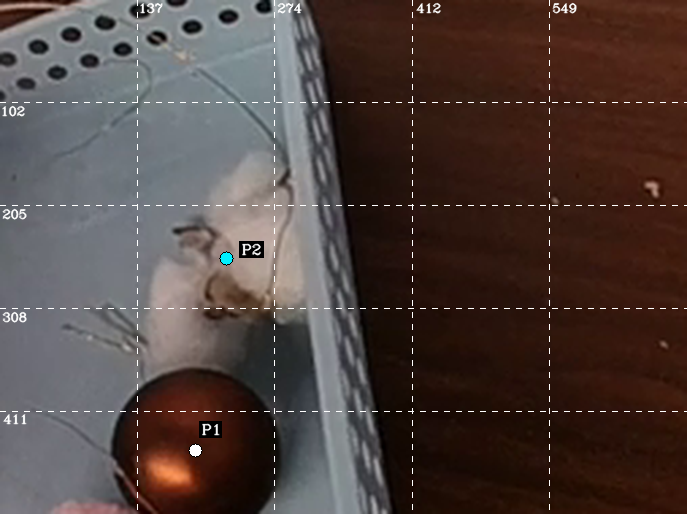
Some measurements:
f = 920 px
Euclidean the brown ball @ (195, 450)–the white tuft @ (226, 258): 60 mm
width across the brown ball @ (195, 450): 48 mm
